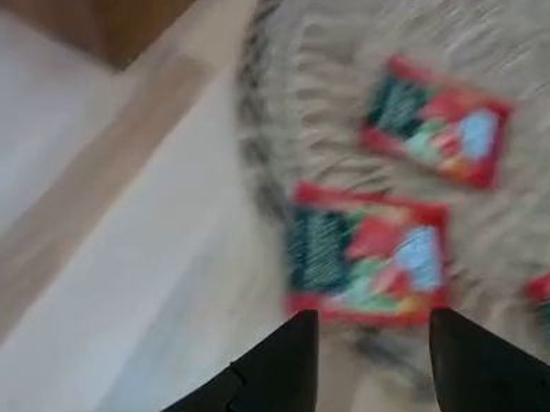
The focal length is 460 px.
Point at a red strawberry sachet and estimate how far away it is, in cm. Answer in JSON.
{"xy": [435, 121], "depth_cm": 23.9}
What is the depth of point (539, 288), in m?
0.22
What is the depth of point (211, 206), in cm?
20.4
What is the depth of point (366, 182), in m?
0.22
